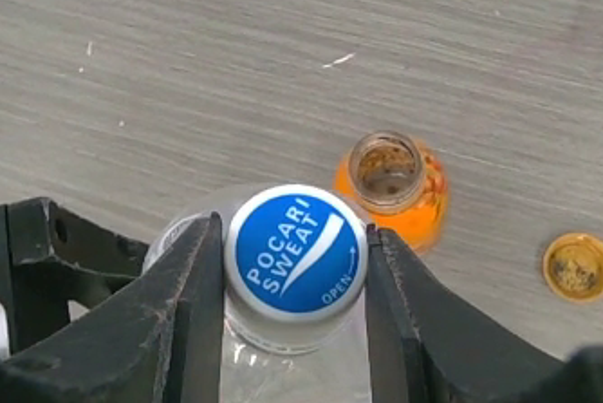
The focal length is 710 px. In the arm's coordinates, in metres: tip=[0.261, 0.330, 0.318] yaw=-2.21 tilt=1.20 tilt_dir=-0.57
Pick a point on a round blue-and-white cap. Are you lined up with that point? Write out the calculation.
Round blue-and-white cap: at (296, 241)
Spot straight below the gripper: (299, 245)
Gap right in the picture ≈ 0.001 m
Gap up in the picture ≈ -0.002 m
Picture right, in the arm's axes = (cos(yaw), sin(yaw)) = (cos(-2.21), sin(-2.21)) = (-0.597, -0.803)
Picture up, in the arm's axes = (-sin(yaw), cos(yaw)) = (0.803, -0.597)
Move = gap right * picture right + gap up * picture up = 0.001 * (-0.597, -0.803) + (-0.002) * (0.803, -0.597) = (-0.002, 0.000) m
New position = tip + move = (0.261, 0.330) + (-0.002, 0.000) = (0.259, 0.330) m
Length of the move = sqrt((-0.002)^2 + 0.000^2) = 0.002 m
Lined up (within 0.02 m)? 0.002 < 0.02, so yes
